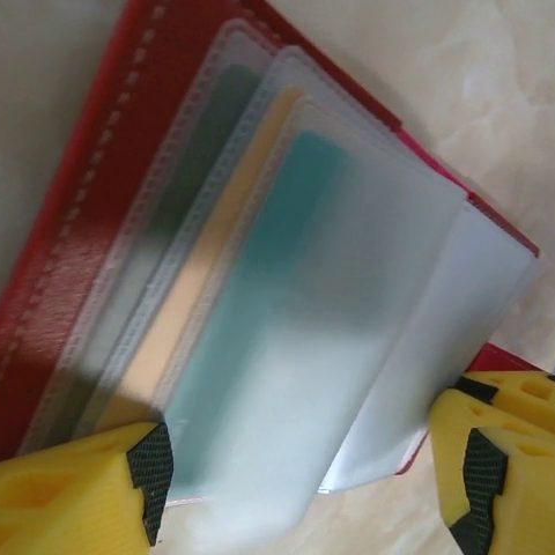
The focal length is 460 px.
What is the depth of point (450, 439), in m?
0.149
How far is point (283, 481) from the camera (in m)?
0.125
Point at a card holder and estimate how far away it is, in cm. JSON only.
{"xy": [68, 231], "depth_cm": 6.8}
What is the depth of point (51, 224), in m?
0.067
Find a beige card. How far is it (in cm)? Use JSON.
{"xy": [221, 237], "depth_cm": 8.2}
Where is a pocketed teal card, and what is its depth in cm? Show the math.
Location: (288, 289)
Edges: (174, 467), (325, 139)
Size in pixels = sqrt((325 - 174)^2 + (467 - 139)^2) = 361 px
Actual size ≈ 7.6 cm
Depth = focal length * actual size / size in pixels = 460 * 7.6 / 361 = 9.7 cm
